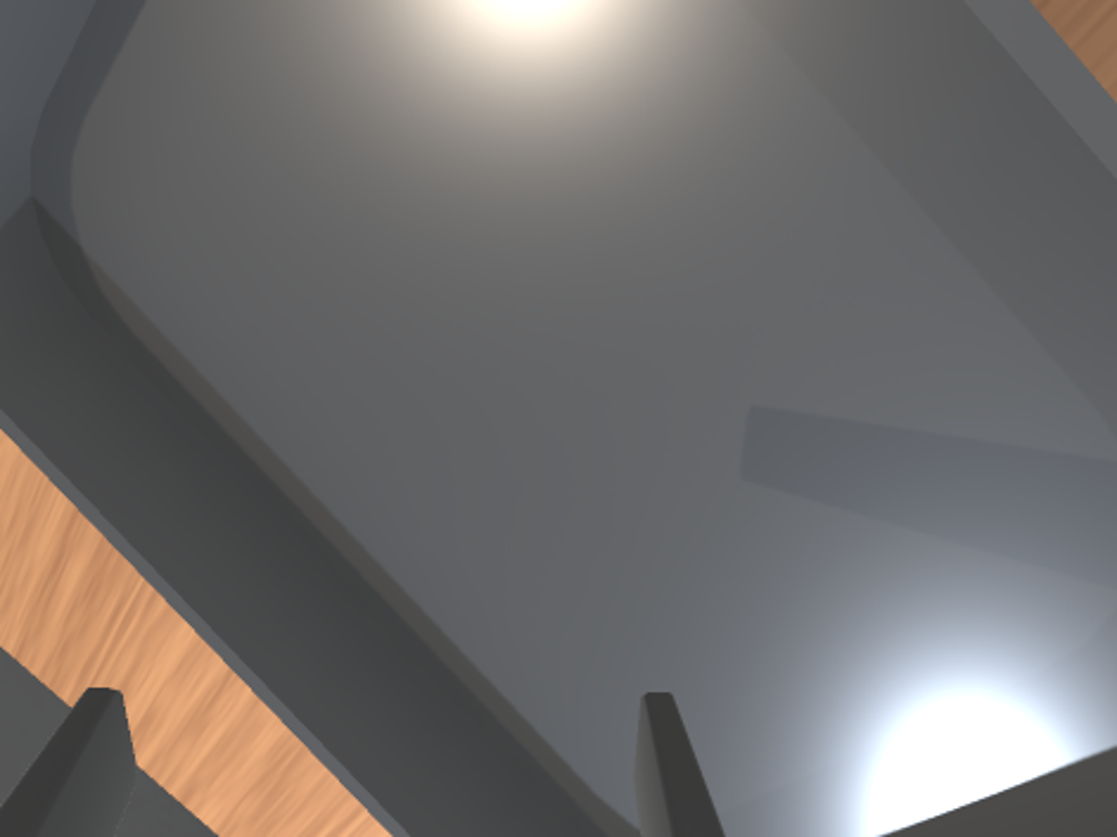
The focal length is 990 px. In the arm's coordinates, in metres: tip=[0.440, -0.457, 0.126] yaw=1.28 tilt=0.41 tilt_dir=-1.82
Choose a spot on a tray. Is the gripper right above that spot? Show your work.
Tray: pixel (582, 406)
Where the gripper would land: (640, 396)
Gap right in the image ~ -0.013 m
Gap up in the image ~ -0.005 m
Image right, in the arm's axes = (cos(yaw), sin(yaw)) = (cos(1.28), sin(1.28)) = (0.287, 0.958)
Image up, in the arm's axes = (-sin(yaw), cos(yaw)) = (-0.958, 0.287)
Move = gap right * image right + gap up * image up = -0.013 * (0.287, 0.958) + (-0.005) * (-0.958, 0.287) = (0.001, -0.014) m
New position = tip + move = (0.440, -0.457) + (0.001, -0.014) = (0.441, -0.471) m
Length of the move = sqrt(0.001**2 + (-0.014)**2) = 0.014 m
Lined up (within 0.02 m)? 0.014 < 0.02, so yes
